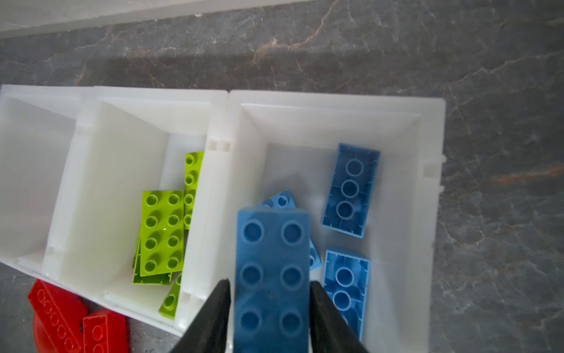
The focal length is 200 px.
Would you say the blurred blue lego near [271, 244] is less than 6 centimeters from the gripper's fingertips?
yes

